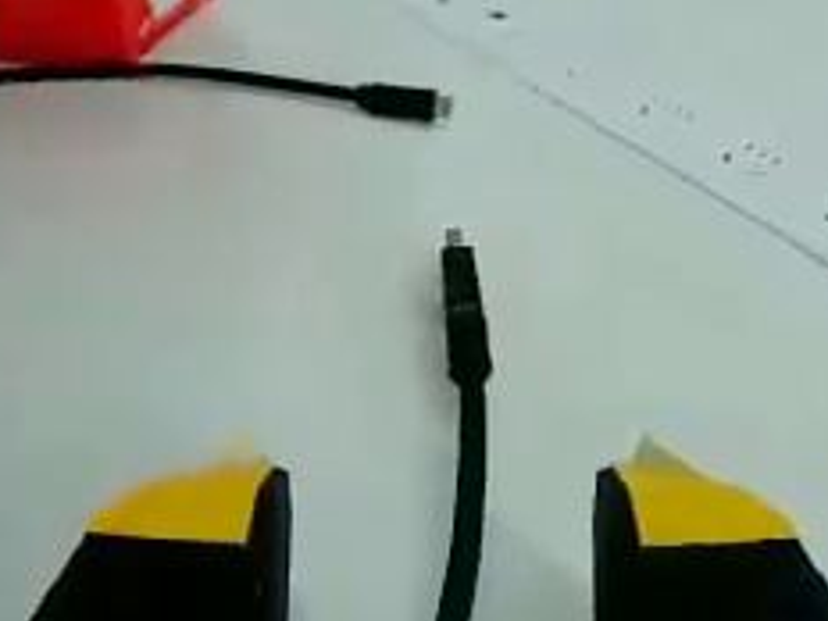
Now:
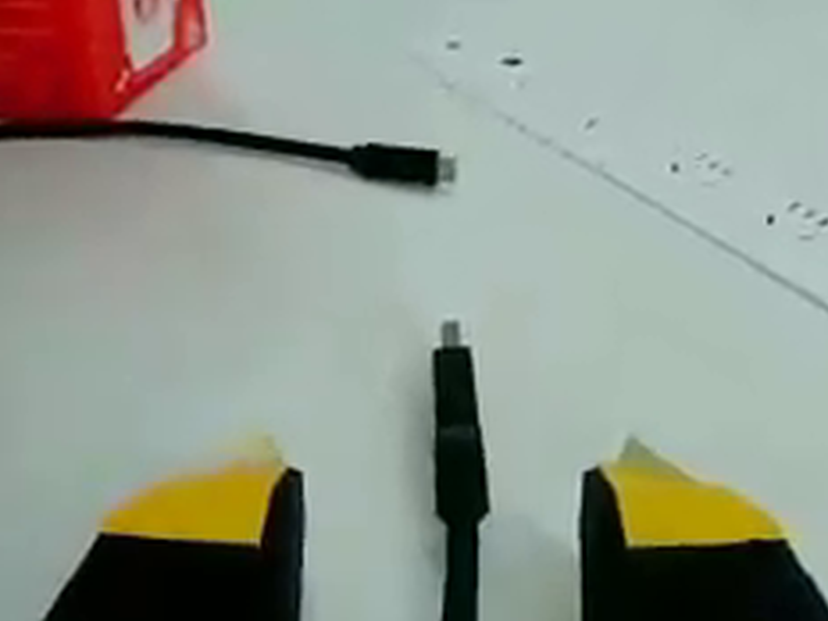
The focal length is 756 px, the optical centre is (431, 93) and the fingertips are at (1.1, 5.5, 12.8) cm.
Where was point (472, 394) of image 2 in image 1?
[475, 283]
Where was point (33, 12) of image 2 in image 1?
out of view
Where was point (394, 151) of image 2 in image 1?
[396, 90]
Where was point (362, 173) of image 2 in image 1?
[367, 109]
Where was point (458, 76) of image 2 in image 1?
[449, 28]
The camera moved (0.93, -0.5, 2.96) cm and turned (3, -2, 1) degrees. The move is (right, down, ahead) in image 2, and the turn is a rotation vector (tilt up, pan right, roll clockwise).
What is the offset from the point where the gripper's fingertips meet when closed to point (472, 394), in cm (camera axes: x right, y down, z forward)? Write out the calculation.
Same point in image 1: (475, 283)
Lens distortion: too large to triangulate
Estimated depth: about 14.0 cm
Right of the camera: about 0.8 cm
Down from the camera: about 5.9 cm
From the fingertips = (right, down, depth) - fingertips = (0.8, 5.9, 14.0) - (1.1, 5.5, 12.8) = (-0.3, 0.4, 1.2) cm
Is that point where the fingertips would close? maybe
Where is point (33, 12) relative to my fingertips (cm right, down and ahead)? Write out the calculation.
Same point in image 1: out of view, so can't triangulate
Estimated depth: about 25.3 cm
Right of the camera: about -14.8 cm
Down from the camera: about -3.0 cm
From the fingertips = (right, down, depth) - fingertips = (-14.8, -3.0, 25.3) - (1.1, 5.5, 12.8) = (-15.9, -8.5, 12.5) cm
Is that point where the fingertips would close? no
